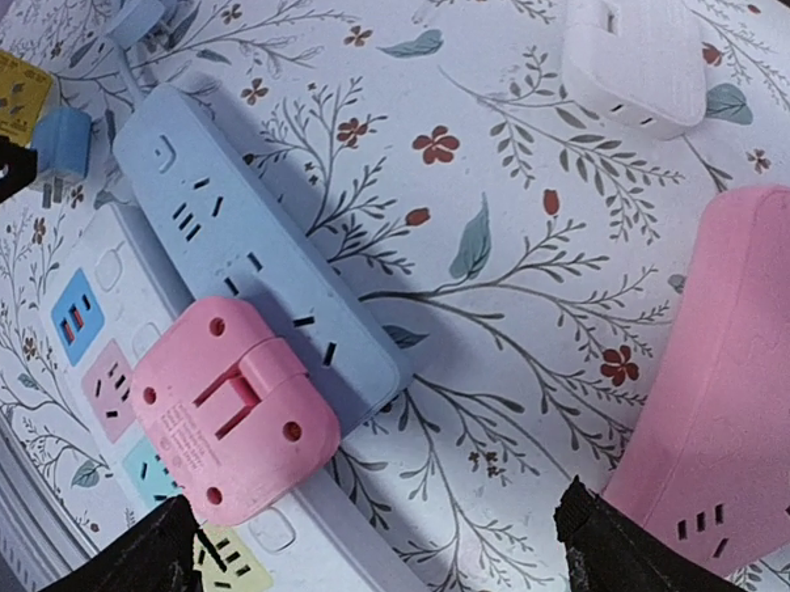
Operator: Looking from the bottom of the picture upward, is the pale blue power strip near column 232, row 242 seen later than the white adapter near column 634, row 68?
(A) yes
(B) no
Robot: (B) no
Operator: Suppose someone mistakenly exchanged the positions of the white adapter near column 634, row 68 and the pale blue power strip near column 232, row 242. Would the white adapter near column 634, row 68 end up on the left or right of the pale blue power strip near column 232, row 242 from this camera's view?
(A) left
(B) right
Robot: (A) left
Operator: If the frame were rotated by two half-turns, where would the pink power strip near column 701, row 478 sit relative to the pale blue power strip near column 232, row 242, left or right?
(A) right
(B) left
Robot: (A) right
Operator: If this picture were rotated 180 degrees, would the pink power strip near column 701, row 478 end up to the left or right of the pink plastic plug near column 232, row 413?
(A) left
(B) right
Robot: (A) left
